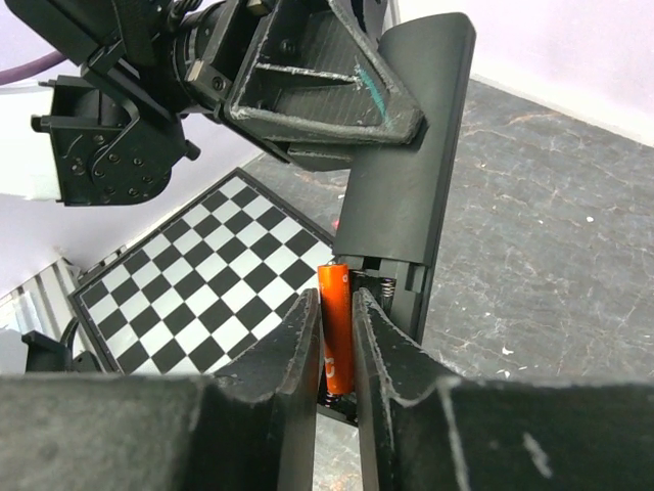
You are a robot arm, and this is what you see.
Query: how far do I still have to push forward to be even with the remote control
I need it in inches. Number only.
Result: 1.4
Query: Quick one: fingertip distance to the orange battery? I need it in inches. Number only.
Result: 0.4
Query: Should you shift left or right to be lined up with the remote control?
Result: right
